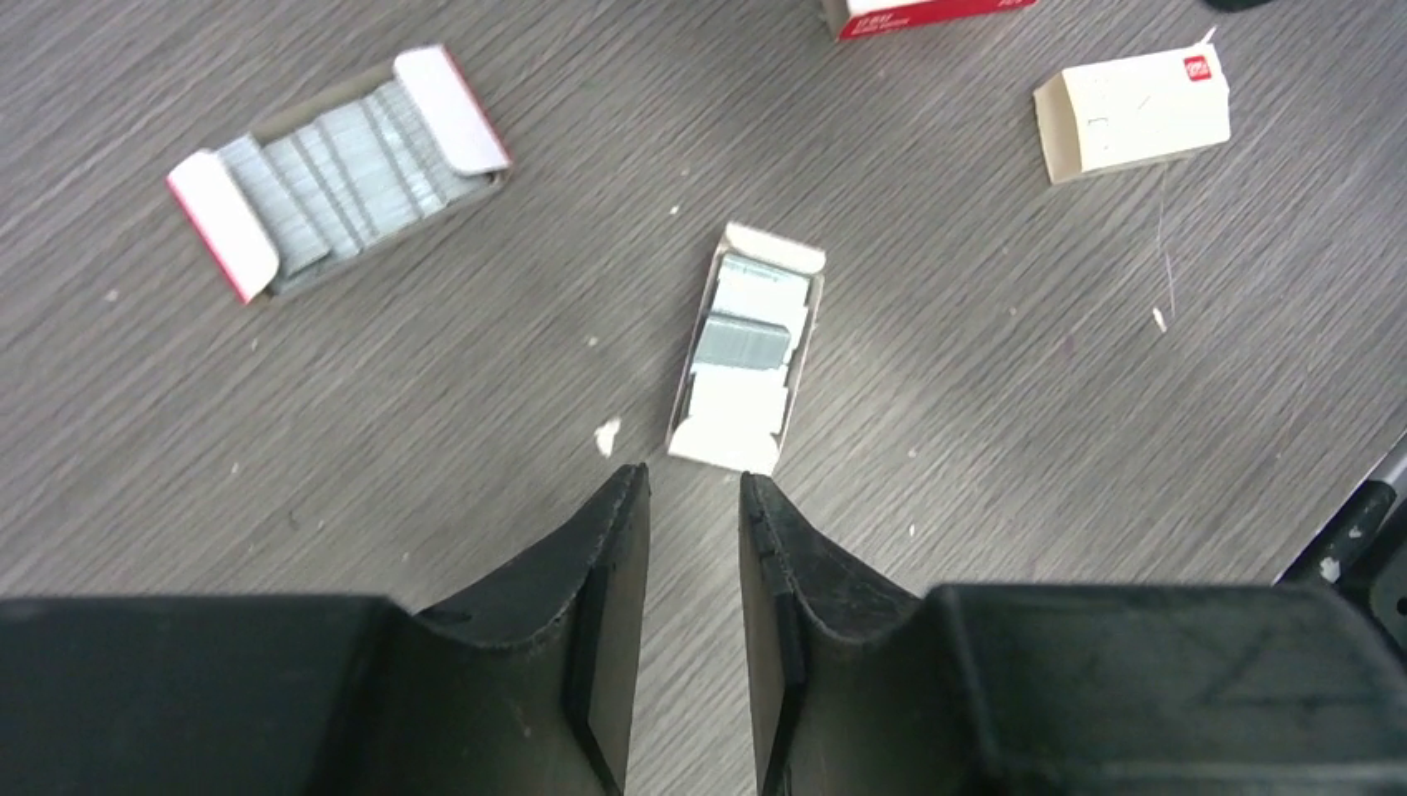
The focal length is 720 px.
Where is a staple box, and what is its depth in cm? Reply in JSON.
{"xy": [1130, 111], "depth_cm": 21.5}
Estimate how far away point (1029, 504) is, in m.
0.226
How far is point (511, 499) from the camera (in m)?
0.197
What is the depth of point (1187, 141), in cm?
22.0
